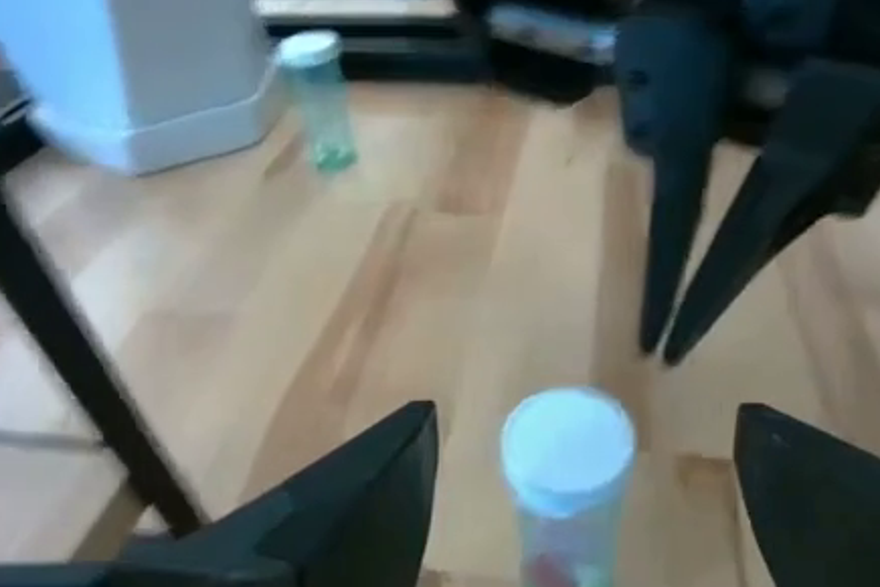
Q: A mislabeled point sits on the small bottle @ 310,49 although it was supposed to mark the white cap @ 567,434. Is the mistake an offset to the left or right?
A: left
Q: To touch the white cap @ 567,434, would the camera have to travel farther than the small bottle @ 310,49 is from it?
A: no
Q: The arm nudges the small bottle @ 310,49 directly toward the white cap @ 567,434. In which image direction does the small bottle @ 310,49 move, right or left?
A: right
